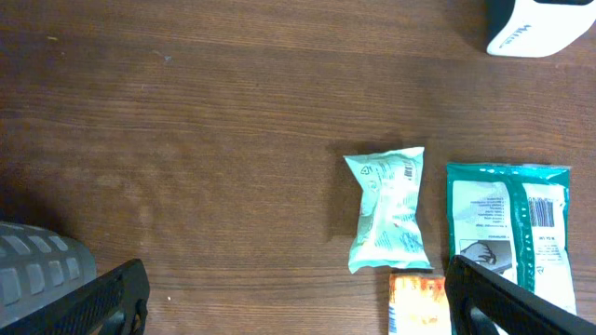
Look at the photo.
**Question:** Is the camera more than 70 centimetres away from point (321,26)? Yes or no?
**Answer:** no

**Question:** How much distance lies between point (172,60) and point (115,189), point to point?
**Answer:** 15.3 centimetres

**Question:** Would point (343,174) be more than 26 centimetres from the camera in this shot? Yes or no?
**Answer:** yes

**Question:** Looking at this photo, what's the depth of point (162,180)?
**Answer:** 31.9 centimetres

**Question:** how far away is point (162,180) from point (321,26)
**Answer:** 25.1 centimetres

